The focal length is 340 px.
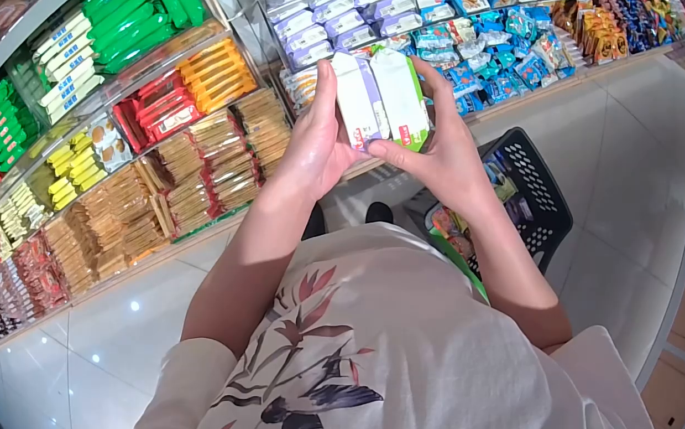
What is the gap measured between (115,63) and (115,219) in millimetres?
596

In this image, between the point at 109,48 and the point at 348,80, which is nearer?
the point at 348,80

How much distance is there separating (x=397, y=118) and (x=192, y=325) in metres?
0.30

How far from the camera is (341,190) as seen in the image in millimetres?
1333

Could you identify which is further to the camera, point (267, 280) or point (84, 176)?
point (84, 176)

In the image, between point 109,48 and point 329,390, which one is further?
point 109,48

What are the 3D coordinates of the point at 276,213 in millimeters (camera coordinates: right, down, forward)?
(-61, -1, 315)

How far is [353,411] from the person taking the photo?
16.9 centimetres

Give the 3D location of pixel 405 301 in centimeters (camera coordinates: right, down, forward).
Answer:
(5.0, 6.7, 25.9)

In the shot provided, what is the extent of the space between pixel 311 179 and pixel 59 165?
78.9 cm

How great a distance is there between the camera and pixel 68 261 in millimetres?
784

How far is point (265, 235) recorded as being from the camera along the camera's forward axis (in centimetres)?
31.8

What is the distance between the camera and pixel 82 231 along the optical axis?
2.734ft

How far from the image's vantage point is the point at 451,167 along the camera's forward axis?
0.29m

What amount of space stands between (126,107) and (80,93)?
0.869ft

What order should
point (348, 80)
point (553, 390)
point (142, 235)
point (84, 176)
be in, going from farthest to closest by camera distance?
point (142, 235)
point (84, 176)
point (348, 80)
point (553, 390)

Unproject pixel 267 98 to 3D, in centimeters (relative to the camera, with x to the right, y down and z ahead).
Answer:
(-18.9, -30.5, 83.7)

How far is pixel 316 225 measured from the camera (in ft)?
4.56

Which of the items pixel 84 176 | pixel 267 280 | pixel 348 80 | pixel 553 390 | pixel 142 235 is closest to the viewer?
pixel 553 390

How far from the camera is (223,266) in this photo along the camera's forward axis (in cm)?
32.6

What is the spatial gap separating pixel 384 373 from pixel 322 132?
0.21 meters

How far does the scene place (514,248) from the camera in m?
0.30

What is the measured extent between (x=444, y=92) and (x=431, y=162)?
65 mm
